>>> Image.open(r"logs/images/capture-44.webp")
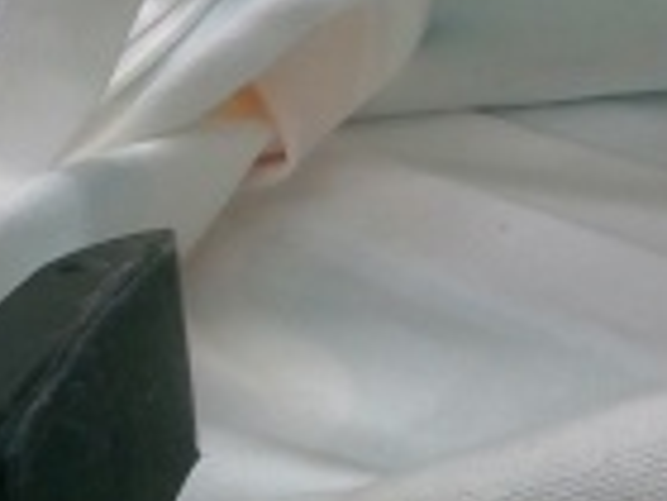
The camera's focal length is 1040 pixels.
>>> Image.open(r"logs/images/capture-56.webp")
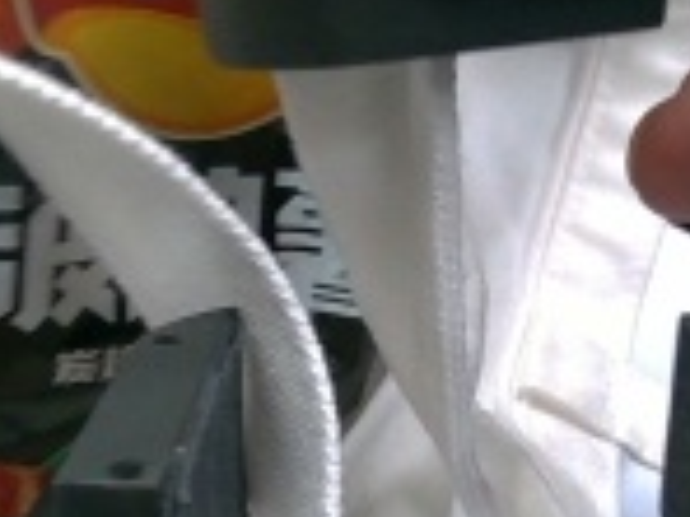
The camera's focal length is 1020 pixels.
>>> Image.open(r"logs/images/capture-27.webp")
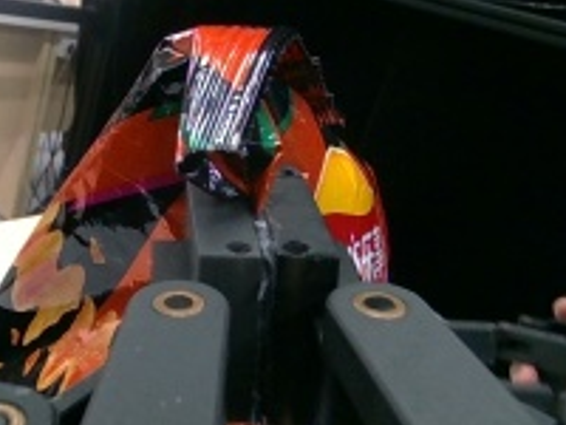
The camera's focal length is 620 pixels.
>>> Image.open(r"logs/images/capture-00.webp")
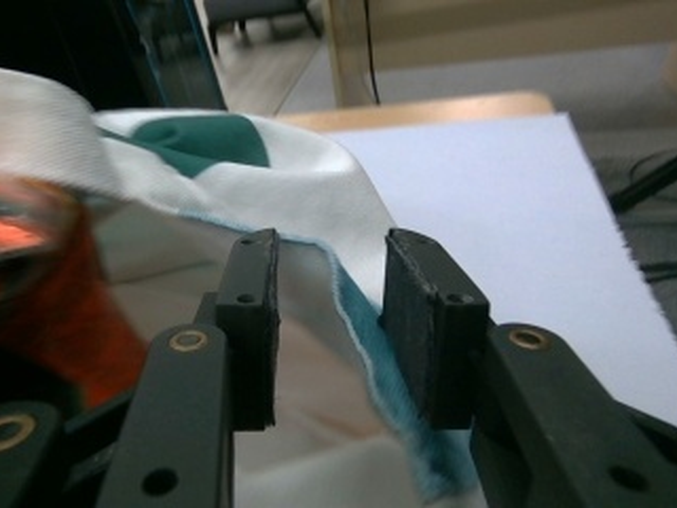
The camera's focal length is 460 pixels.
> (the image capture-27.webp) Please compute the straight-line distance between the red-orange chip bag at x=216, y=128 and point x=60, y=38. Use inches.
Straight line: 71.7 in.
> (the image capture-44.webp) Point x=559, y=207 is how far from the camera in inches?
10.5 in.
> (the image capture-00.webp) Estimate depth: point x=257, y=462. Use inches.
The depth is 6.9 in.
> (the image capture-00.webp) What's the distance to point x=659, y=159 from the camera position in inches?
I'd estimate 58.6 in.
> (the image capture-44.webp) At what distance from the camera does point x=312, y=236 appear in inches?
Roughly 11.2 in.
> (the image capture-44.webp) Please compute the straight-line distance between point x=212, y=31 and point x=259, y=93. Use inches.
Close to 1.3 in.
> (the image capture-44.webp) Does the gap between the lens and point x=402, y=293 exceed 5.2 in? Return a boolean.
true
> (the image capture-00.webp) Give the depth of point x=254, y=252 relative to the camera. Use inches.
Looks like 3.6 in.
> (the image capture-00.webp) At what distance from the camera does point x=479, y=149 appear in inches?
Point x=479, y=149 sits about 13.6 in away.
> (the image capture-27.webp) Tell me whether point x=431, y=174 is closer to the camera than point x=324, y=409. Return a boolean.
false
